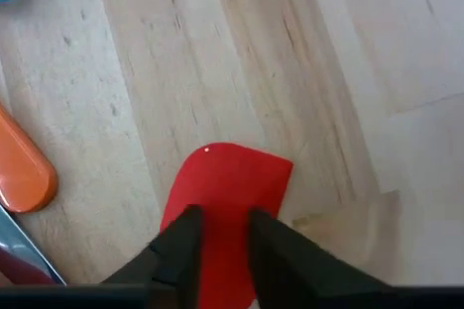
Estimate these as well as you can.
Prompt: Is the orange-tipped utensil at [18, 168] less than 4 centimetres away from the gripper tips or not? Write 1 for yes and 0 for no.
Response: 0

